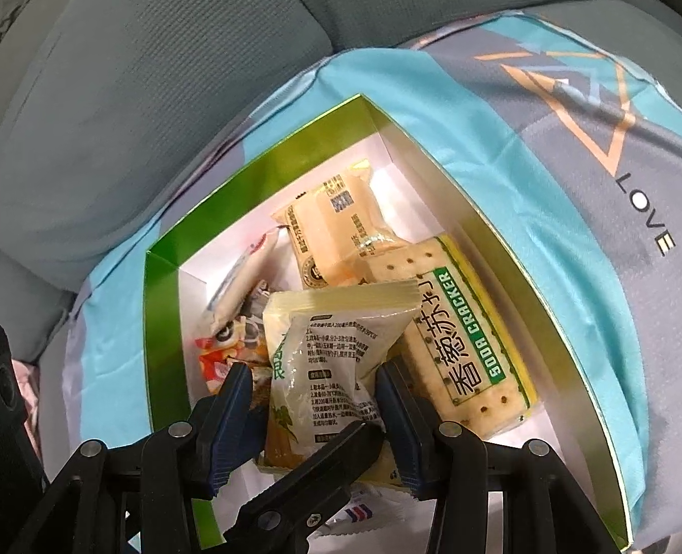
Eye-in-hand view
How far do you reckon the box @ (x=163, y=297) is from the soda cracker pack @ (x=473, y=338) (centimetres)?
About 20.3 cm, straight-line.

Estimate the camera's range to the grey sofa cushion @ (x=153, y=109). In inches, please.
Close to 11.4 in.

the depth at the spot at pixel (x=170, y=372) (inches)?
Its depth is about 6.9 in.

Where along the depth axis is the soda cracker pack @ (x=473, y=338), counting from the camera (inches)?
The camera is 5.1 in from the soda cracker pack @ (x=473, y=338).

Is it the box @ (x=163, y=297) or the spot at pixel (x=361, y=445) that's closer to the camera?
The spot at pixel (x=361, y=445), it seems.

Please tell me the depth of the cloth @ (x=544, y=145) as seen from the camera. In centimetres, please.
The depth is 18.0 cm.

